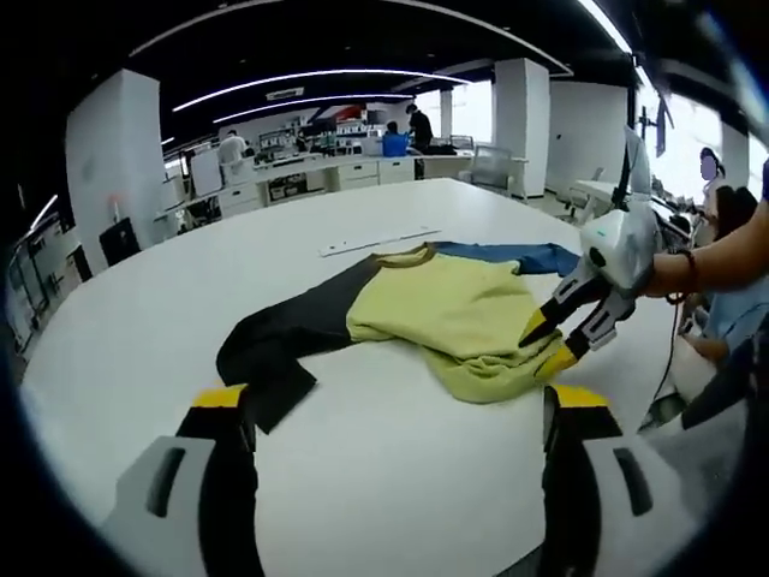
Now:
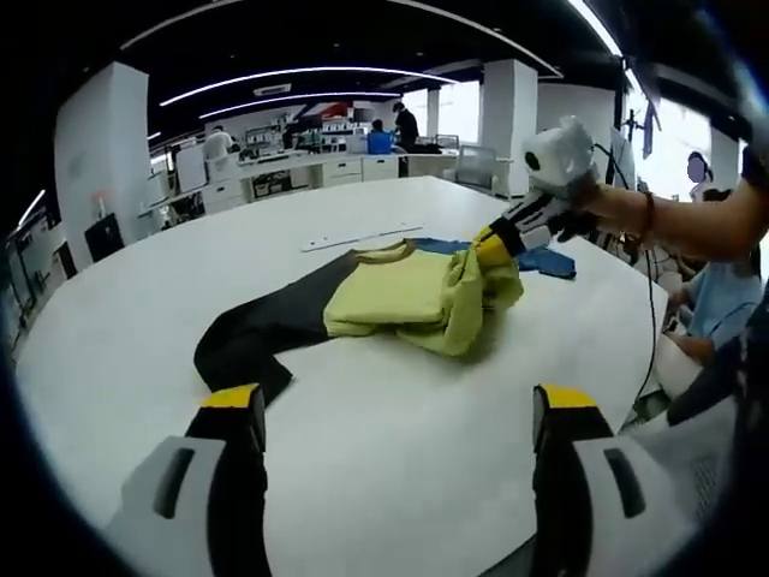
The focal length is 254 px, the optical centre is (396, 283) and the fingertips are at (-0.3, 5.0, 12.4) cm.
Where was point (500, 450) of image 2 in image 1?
[513, 453]
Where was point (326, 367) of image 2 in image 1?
[349, 371]
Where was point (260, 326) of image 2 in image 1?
[283, 331]
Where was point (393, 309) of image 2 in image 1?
[416, 314]
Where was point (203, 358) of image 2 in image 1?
[226, 362]
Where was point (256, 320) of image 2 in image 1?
[279, 324]
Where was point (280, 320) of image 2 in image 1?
[303, 325]
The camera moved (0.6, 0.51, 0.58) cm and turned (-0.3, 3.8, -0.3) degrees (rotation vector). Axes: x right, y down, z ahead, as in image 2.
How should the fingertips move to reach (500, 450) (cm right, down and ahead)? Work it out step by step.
Match in image 1: (513, 453)
Lens distortion: too large to triangulate
Depth ≈ 18.0 cm
Right of the camera ≈ 9.5 cm
Down from the camera ≈ 15.2 cm
Offset = (right, down, depth) - fingertips = (9.5, 15.2, 18.0) - (-0.3, 5.0, 12.4) = (9.8, 10.2, 5.6) cm
Would the fingertips close on that exact spot? no
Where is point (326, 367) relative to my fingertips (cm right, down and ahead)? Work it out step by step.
Match in image 1: (349, 371)
Lens distortion: small
Corrected for the turn = (349, 371) rotated by (0.3, -3.8, 0.3) degrees = (331, 371)
Parallax in x = 331 - 326 = 5 px, too small to triangulate
Depth ≈ 26.7 cm
Right of the camera ≈ -7.9 cm
Down from the camera ≈ 9.4 cm
Offset = (right, down, depth) - fingertips = (-7.9, 9.4, 26.7) - (-0.3, 5.0, 12.4) = (-7.6, 4.4, 14.3) cm
Would the fingertips close on that exact spot? no
